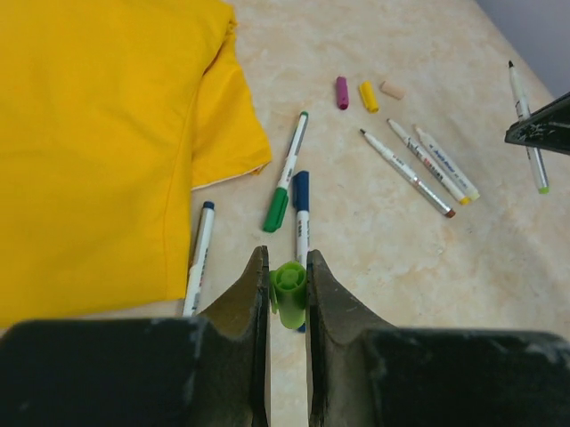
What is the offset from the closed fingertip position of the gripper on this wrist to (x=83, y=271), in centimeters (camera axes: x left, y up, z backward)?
(12.2, -1.5, -5.4)

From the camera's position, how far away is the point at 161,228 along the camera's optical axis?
24.1 centimetres

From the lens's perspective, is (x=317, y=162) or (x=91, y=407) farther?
(x=317, y=162)

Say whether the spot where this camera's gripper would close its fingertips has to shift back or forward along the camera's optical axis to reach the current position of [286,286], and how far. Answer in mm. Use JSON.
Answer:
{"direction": "back", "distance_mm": 23}

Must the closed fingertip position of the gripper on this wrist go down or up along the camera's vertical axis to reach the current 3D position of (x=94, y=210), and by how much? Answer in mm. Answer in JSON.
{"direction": "up", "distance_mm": 21}

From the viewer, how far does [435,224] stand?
36.3 centimetres

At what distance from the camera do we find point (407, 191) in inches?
14.57

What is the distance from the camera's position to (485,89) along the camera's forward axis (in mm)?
531

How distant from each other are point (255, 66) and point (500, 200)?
330mm

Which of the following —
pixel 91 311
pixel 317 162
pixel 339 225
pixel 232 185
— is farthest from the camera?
pixel 317 162

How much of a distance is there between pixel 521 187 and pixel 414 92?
7.37 inches

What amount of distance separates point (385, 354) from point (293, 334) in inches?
9.38

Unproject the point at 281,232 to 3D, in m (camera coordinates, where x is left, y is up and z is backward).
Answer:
(0.006, -0.016, -0.294)

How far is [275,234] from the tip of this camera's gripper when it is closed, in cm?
14.3

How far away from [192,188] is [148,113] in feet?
0.208

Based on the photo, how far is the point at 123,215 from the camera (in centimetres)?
22.5

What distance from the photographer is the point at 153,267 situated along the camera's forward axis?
22.7 centimetres

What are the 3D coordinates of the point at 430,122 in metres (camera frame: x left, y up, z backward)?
(-0.180, 0.117, -0.441)

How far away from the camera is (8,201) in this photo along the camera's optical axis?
18.8 cm

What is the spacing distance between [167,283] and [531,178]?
48.1 cm

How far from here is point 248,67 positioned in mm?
368

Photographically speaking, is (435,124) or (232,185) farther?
(435,124)

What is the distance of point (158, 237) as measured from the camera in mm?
237

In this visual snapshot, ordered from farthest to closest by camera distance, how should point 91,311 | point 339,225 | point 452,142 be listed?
point 452,142, point 339,225, point 91,311

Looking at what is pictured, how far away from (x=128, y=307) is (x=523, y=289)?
1.252 ft

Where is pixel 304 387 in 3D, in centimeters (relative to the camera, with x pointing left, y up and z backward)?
(-1.0, -12.3, -24.6)
